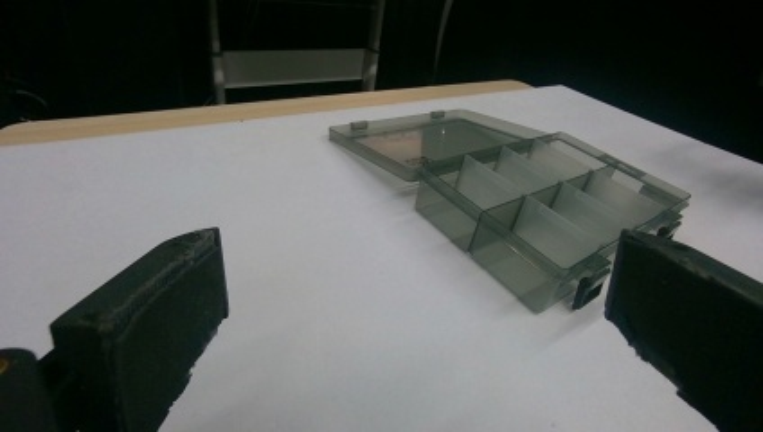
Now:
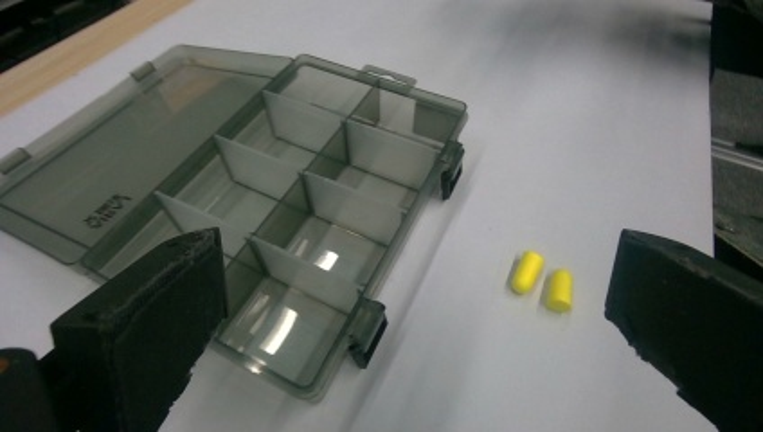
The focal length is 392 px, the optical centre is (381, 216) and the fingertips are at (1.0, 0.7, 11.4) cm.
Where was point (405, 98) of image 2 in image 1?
[635, 179]
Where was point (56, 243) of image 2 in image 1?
[391, 165]
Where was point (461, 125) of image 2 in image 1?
[681, 206]
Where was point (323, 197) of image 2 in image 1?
[567, 200]
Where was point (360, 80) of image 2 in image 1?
[601, 159]
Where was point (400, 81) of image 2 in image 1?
[632, 170]
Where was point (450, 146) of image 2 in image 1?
[670, 214]
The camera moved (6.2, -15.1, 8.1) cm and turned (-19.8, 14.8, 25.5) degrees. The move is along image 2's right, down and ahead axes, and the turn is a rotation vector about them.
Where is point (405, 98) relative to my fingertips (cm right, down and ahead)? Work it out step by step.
Match in image 1: (635, 179)
Lens distortion: small
Corrected for the turn = (635, 179) rotated by (19.8, -14.8, -25.5) degrees = (466, -42)
Disparity in y = -42 - 98 = -140 px
Pixels from centre = -42 - 216 = -258 px
Depth = (focal length · move down - pixels from centre · move ahead) / disparity = (392 · (-15.1) - (-258) · 8.1) / (-140) = (-5919.2 - (-2089.8)) / (-140) = -3829.4 / (-140) = 27.4 cm
Right of the camera = (x - centre x) · depth / focal length = (405 - 381) · 27.4 / 392 = 1.7 cm
Down from the camera = (y - centre y) · depth / focal length = (98 - 216) · 27.4 / 392 = -8.2 cm
Offset = (right, down, depth) - fingertips = (1.7, -8.2, 27.4) - (1.0, 0.7, 11.4) = (0.7, -8.9, 16.0) cm
Is that point where the fingertips would close? no
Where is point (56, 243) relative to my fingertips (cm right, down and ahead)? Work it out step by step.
Match in image 1: (391, 165)
Lens distortion: small
Corrected for the turn = (391, 165) rotated by (19.8, -14.8, -25.5) degrees = (226, 39)
Disparity in y = 39 - 243 = -204 px
Pixels from centre = 39 - 216 = -177 px
Depth = (focal length · move down - pixels from centre · move ahead) / disparity = (392 · (-15.1) - (-177) · 8.1) / (-204) = (-5919.2 - (-1433.7)) / (-204) = -4485.5 / (-204) = 22.0 cm
Right of the camera ≈ -18.5 cm
Down from the camera ≈ 1.6 cm
Offset = (right, down, depth) - fingertips = (-18.5, 1.6, 22.0) - (1.0, 0.7, 11.4) = (-19.5, 0.9, 10.6) cm
Is that point where the fingertips would close? no
